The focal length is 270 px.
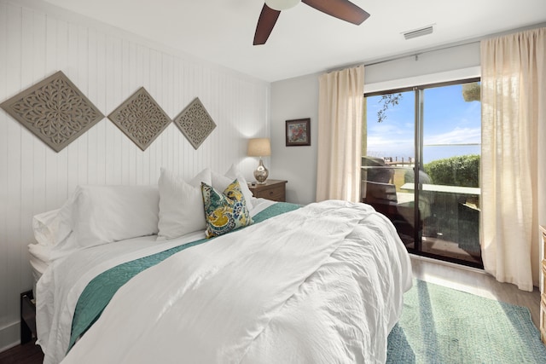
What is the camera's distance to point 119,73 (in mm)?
2432

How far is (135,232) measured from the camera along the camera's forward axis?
6.01ft

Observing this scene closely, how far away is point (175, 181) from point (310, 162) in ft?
7.86

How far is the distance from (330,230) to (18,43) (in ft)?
8.14

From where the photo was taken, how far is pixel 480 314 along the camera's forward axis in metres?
2.14

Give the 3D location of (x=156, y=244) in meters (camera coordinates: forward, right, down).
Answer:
(1.67, -0.72, 0.39)

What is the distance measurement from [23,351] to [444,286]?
11.3 feet

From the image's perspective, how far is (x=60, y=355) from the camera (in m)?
1.25

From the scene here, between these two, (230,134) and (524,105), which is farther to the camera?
(230,134)

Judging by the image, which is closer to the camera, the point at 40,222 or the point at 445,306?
the point at 40,222

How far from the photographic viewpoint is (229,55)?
3.13 metres

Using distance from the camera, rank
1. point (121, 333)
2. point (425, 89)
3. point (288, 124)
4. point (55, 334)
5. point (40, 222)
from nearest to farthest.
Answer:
point (121, 333)
point (55, 334)
point (40, 222)
point (425, 89)
point (288, 124)

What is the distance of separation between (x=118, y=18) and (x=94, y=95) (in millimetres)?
680

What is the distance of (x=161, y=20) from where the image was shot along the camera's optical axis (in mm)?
2318

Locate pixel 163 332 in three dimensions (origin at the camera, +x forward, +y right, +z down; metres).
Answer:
(0.83, -0.34, 0.47)

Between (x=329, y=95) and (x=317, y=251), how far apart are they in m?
2.83

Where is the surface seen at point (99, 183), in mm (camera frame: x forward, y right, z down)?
(2320, -1497, 15)

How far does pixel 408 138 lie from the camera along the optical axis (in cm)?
335

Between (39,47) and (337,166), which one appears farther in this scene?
(337,166)

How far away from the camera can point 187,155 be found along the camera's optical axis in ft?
10.1

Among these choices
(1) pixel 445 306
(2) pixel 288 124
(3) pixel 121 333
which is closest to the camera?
(3) pixel 121 333

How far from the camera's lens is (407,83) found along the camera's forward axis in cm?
319

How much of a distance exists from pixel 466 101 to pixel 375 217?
6.63 feet
